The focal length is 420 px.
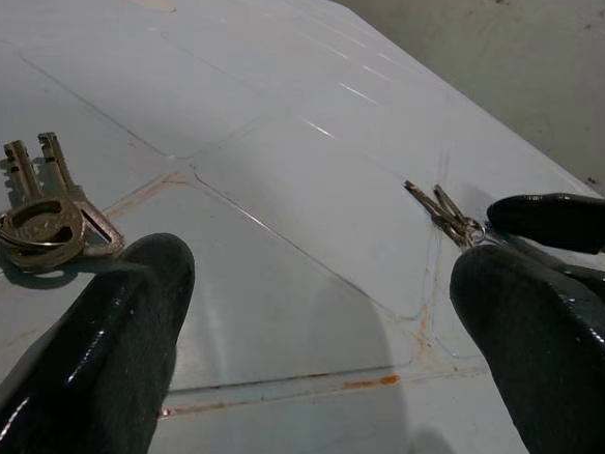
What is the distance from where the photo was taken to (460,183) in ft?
0.882

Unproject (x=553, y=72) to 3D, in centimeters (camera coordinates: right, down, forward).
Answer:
(48.1, -29.7, 80.4)

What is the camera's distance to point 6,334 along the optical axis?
0.092 meters

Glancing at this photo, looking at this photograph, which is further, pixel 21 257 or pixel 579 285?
pixel 21 257

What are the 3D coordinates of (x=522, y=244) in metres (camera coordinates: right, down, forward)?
(0.122, 0.009, 0.235)

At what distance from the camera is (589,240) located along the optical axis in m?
0.217

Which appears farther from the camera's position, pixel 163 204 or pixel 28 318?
pixel 163 204

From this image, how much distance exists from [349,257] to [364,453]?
0.075 metres

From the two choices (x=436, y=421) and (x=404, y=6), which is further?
(x=404, y=6)

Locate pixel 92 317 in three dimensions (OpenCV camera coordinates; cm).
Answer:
(-3.2, 1.4, 6.4)

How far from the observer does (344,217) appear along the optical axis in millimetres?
185

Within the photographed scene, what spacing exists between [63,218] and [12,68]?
4.23 inches

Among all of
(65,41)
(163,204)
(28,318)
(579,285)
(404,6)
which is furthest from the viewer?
(404,6)

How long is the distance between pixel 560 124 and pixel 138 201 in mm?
878

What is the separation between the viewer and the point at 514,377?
3.16 inches

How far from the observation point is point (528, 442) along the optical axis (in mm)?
76

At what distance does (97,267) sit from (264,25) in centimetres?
36.9

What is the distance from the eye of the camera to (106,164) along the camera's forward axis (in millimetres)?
153

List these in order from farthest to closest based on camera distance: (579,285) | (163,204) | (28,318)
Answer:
(163,204) → (28,318) → (579,285)

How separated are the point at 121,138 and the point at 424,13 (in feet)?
3.276

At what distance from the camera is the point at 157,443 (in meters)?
0.085

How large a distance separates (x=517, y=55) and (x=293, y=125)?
78.0cm

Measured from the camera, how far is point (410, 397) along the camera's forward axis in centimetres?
12.0
